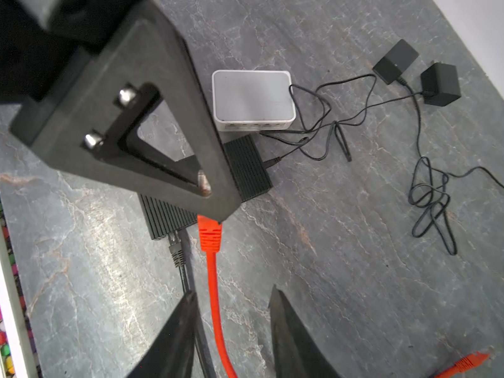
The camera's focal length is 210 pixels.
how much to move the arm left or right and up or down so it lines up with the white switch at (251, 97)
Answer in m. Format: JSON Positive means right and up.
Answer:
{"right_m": 0.027, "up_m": 0.055}
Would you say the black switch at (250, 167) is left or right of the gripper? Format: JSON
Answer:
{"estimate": "right"}
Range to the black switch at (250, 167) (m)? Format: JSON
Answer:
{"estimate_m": 0.242}
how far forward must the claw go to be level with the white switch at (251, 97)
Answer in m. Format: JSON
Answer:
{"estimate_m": 0.221}
